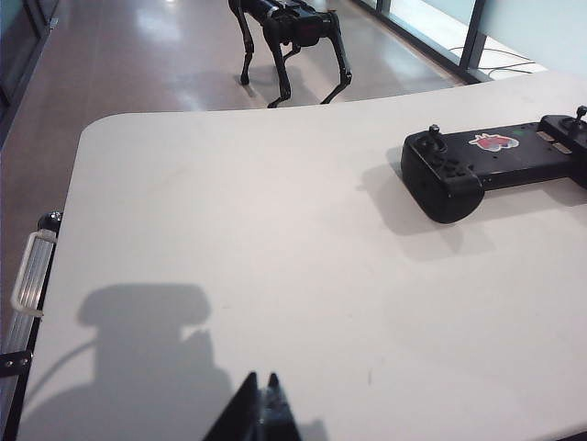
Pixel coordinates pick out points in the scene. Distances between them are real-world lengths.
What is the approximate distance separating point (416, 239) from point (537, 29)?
1860 mm

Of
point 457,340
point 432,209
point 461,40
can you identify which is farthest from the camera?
point 461,40

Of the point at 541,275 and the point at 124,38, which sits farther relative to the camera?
the point at 124,38

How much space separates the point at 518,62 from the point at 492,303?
2.259m

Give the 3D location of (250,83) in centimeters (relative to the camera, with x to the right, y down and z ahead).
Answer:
(-26.7, -73.1, 220.6)

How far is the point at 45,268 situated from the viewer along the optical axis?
38.0 centimetres

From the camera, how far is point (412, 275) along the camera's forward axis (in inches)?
13.52

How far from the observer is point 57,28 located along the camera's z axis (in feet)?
9.132

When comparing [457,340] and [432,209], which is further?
[432,209]

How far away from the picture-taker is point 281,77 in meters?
1.690

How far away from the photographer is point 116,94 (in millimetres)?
2089

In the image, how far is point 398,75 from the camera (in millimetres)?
2301

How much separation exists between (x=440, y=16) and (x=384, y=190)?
96.48 inches

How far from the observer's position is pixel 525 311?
31.9 centimetres

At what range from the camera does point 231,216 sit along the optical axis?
1.281 ft

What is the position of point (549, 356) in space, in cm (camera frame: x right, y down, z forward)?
(17.3, 9.4, 29.1)

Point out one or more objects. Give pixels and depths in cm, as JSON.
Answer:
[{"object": "white table", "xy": [229, 257], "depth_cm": 35.2}]

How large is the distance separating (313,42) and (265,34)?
0.194 meters
